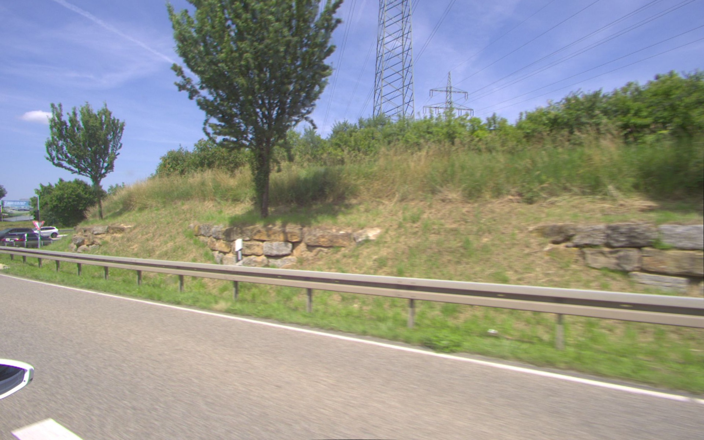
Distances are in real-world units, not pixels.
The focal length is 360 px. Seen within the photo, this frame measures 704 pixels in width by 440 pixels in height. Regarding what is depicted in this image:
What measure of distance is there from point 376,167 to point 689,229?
8.53 m

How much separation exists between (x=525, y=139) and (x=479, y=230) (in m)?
5.09

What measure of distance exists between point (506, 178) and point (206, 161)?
14.0m

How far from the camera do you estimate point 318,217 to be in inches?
423

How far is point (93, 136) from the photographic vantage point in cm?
1756

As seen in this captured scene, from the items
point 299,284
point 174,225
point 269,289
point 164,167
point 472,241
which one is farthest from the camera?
point 164,167

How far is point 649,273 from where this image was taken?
596cm

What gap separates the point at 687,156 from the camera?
7.81 metres

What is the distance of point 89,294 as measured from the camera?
8.72 metres

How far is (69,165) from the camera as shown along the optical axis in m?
17.2

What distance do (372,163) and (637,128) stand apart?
7.82 m

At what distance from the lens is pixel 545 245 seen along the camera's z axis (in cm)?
726

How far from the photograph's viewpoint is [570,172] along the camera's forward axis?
8.90 m

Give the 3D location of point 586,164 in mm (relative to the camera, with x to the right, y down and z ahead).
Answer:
(5911, -1523, 9106)

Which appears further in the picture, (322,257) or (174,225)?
(174,225)

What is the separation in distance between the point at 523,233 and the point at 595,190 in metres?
2.13

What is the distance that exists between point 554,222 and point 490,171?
301 cm

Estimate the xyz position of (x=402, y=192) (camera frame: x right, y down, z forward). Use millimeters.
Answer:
(1514, -989, 10869)

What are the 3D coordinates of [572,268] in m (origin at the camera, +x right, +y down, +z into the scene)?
(4.06, 0.75, 6.64)

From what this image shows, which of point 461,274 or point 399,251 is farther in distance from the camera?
point 399,251

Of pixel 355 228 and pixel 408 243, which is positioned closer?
pixel 408 243

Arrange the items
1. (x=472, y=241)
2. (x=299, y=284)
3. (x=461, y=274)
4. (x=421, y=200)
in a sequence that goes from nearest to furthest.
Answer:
(x=299, y=284)
(x=461, y=274)
(x=472, y=241)
(x=421, y=200)

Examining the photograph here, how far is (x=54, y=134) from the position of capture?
632 inches
